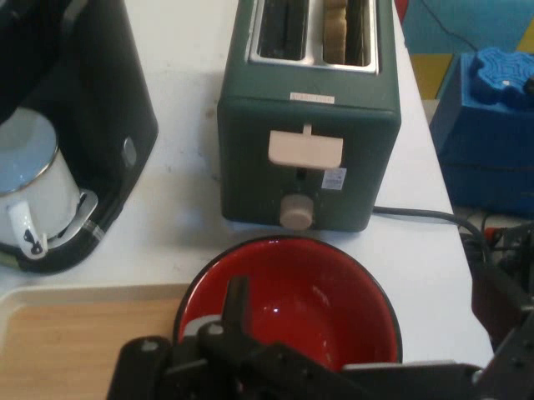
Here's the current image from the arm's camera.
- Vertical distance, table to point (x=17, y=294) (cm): 1.5
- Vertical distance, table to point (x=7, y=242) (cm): 3.7
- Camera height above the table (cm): 39.7
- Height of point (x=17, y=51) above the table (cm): 18.6
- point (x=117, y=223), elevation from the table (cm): 0.0
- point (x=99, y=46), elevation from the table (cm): 14.6
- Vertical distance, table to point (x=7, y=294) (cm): 1.7
